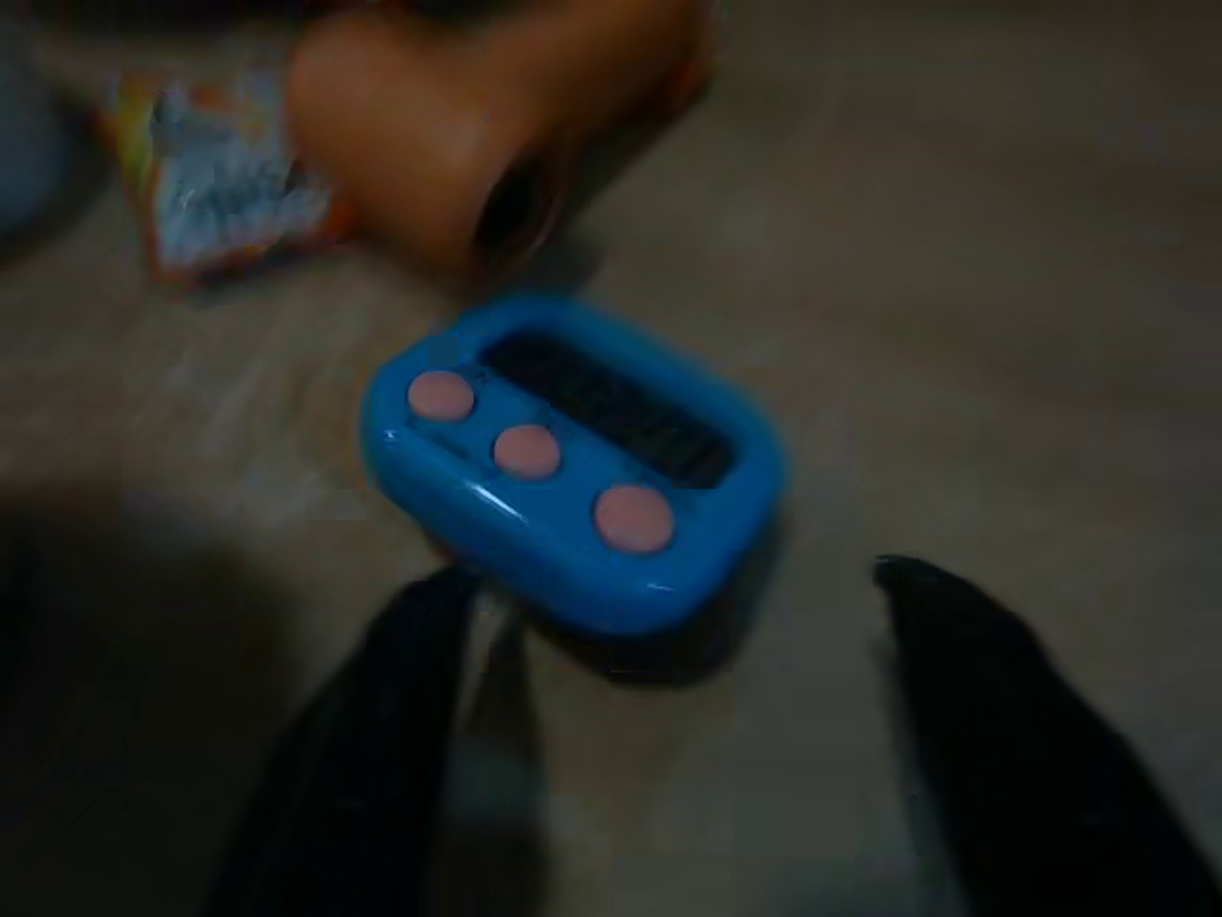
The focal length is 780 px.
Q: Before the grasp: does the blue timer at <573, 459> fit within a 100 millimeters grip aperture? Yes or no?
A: yes
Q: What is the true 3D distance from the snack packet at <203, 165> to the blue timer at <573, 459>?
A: Somewhere around 118 millimeters.
